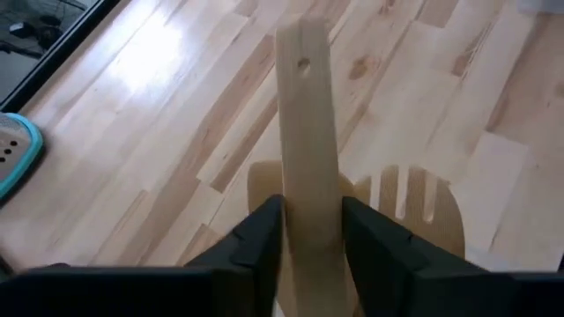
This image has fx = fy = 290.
### In the left-right direction, how far is the pale flat wooden spatula handle at pixel (304, 123) from the fingers?
left 0.3 cm

### What's the distance to the pale flat wooden spatula handle at pixel (304, 123) from the camera position?
10.3 cm

### The pale flat wooden spatula handle at pixel (304, 123): how far above or below the gripper axis, as the wrist camera sees it?
up 3.3 cm

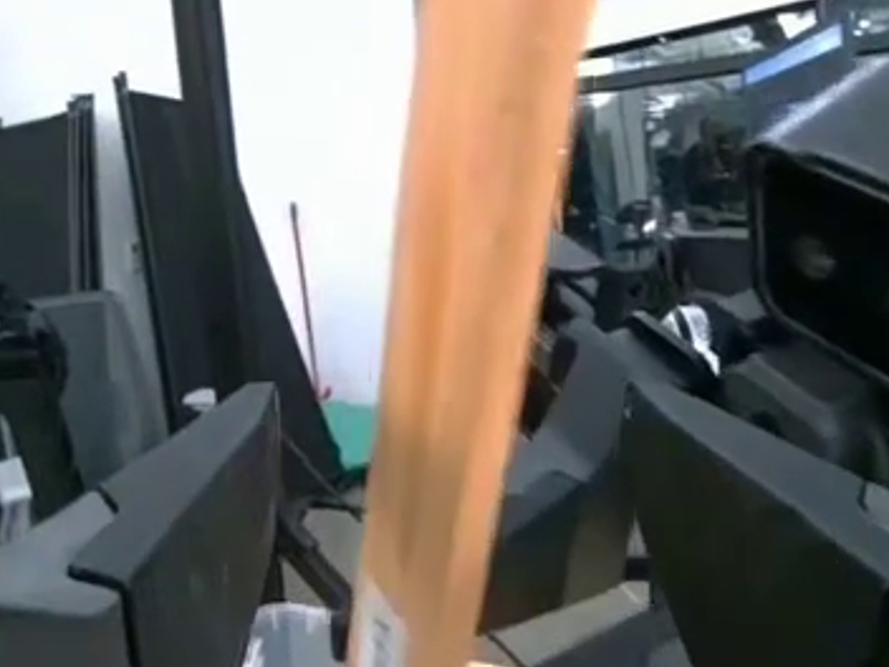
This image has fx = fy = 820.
### What's the distance to the handle at pixel (486, 248) from the camera position?
8.4 cm

### The handle at pixel (486, 248): how far above or below the gripper axis, as the wrist camera sees it?
up 2.8 cm

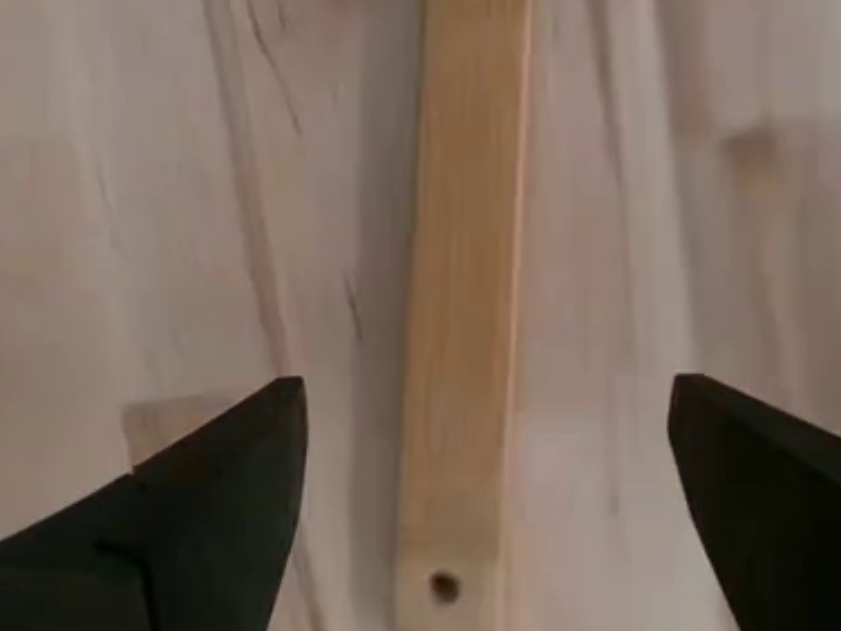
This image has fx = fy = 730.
### What's the distance to the wooden spoon handle from the camera position?
15.9 cm

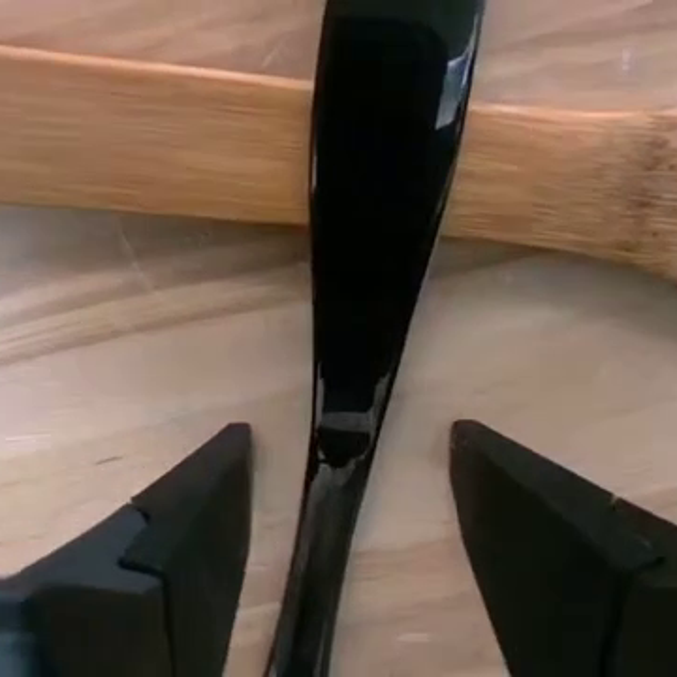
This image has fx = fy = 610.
### What's the distance to the pale wooden handle at pixel (29, 132) from the camera position?
9.5 cm

